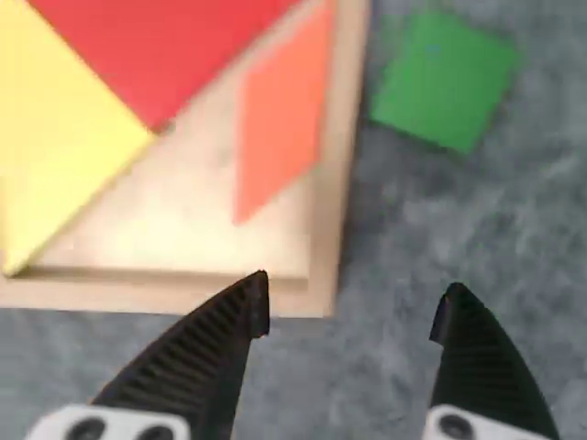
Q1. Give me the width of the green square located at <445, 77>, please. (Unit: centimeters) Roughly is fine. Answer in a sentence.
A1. The span of the green square located at <445, 77> from edge to edge is 4 cm.

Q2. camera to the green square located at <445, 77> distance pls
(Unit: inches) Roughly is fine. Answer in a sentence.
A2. The green square located at <445, 77> lies at roughly 5 in from the camera.

